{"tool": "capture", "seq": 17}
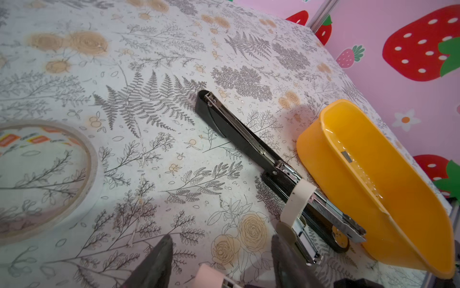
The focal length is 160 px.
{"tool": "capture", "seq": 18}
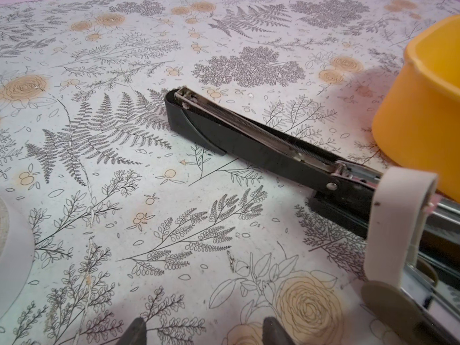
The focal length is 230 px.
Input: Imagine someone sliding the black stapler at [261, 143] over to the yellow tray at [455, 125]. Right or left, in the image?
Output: right
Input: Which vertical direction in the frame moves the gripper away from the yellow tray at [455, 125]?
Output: down
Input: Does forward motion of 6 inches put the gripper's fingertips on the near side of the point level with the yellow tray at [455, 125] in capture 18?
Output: No.
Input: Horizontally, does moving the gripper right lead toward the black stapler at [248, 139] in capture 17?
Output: Yes.
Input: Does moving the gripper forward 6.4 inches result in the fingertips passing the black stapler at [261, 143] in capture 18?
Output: Yes.
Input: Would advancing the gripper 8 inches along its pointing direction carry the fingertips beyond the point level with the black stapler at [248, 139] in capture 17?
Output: Yes.
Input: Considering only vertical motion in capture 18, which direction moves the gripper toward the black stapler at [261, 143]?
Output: up
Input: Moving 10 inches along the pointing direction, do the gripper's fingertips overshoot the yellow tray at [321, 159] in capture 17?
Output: Yes.
